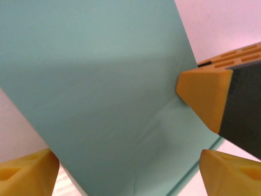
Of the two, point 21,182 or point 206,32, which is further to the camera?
point 206,32

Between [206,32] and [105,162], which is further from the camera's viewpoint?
[206,32]

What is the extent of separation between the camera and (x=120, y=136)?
9.1cm

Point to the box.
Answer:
(102, 82)

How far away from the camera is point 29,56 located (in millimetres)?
68

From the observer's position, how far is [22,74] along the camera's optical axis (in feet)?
0.221

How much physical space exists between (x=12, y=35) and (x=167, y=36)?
0.255ft

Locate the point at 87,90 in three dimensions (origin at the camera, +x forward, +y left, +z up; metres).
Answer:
(0.080, 0.021, 0.004)

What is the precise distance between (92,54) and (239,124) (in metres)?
0.073

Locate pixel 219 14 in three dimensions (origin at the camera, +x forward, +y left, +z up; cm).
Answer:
(17.8, -10.2, 9.3)

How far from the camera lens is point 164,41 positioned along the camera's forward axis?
0.095 metres

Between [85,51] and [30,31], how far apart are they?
0.079 ft

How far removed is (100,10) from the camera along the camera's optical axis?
0.077 m

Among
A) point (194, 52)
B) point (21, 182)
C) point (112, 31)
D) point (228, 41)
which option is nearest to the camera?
point (21, 182)

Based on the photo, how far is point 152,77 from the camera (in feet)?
0.311

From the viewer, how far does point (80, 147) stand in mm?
81

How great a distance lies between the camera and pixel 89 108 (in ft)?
0.268
